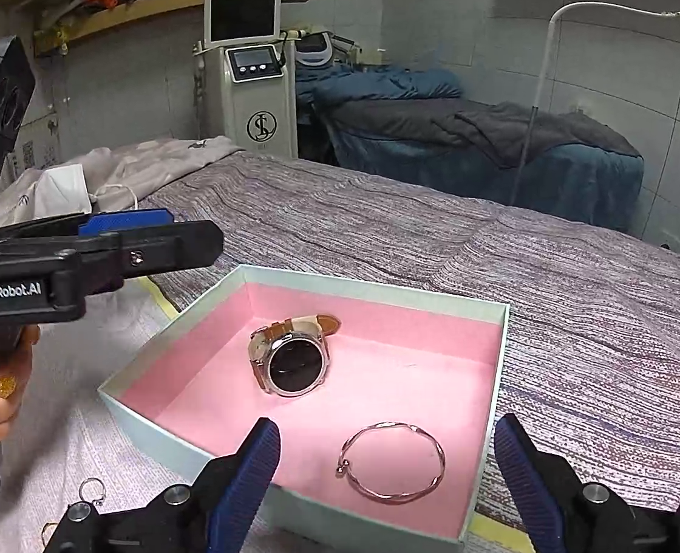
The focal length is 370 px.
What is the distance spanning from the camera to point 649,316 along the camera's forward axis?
23.5cm

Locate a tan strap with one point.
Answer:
[305,326]

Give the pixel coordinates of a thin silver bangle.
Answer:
[396, 463]

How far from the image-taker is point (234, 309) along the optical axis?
276 mm

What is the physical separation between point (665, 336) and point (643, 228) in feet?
3.961

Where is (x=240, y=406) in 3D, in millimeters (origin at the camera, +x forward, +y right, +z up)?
(217, -64, -79)

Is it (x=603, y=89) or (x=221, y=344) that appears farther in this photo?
(x=603, y=89)

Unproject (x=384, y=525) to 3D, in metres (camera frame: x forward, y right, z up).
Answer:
(0.100, 0.012, -0.080)

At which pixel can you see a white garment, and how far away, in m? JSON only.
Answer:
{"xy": [135, 174], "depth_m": 0.585}

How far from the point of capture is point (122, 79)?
4.926ft

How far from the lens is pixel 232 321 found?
27.4 cm

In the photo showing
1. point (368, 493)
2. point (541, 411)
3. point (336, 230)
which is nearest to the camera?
point (368, 493)

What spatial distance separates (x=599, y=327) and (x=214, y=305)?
288 millimetres

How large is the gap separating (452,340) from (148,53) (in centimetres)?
206.8

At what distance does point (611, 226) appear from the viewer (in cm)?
86.3

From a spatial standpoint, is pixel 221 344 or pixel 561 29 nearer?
pixel 221 344

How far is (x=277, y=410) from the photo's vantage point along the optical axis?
212 millimetres

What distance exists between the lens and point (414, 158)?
1119mm

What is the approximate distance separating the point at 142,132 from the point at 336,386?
79.03 inches

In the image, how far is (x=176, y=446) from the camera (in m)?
0.144
